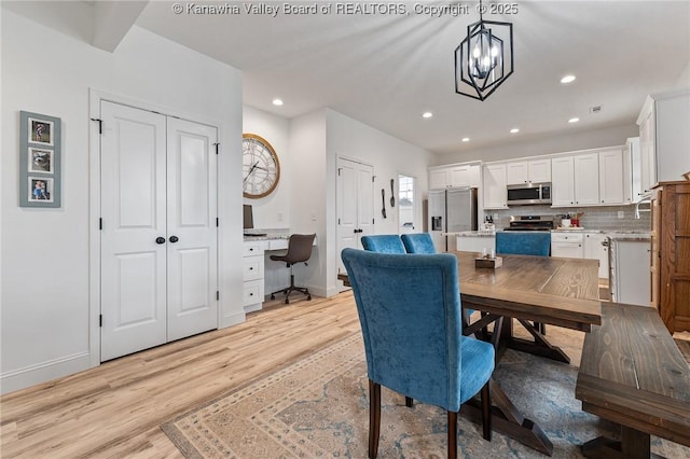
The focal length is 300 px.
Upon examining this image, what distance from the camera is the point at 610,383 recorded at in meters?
1.16

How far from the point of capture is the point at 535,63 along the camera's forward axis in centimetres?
311

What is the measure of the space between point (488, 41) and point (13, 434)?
3.37 meters

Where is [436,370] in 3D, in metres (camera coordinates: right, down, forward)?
(0.34, 0.52, 1.11)

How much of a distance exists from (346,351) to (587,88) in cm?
424

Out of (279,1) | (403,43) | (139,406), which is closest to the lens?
(139,406)

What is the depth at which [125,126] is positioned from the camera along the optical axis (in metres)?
2.42

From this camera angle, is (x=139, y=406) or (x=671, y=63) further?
(x=671, y=63)

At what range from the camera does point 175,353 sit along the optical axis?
2.47 meters

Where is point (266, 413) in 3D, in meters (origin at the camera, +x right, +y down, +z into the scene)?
(-0.43, 1.02, 1.67)

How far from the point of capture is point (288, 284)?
15.2 feet

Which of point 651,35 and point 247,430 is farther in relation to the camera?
point 651,35

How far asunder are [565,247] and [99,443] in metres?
6.09

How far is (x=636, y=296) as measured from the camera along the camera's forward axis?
122 inches

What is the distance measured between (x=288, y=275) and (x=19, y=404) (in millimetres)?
3040

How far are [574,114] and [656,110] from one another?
1820 millimetres

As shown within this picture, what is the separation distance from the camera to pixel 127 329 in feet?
7.95

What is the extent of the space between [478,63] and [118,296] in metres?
3.13

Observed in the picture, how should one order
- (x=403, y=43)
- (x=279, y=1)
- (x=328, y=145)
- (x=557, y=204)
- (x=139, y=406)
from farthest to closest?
(x=557, y=204)
(x=328, y=145)
(x=403, y=43)
(x=279, y=1)
(x=139, y=406)

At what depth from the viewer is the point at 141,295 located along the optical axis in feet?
8.21

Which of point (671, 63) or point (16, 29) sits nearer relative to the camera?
point (16, 29)

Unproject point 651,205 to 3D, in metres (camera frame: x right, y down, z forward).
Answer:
(3.07, -0.24, 3.03)

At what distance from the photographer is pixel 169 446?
1425 mm
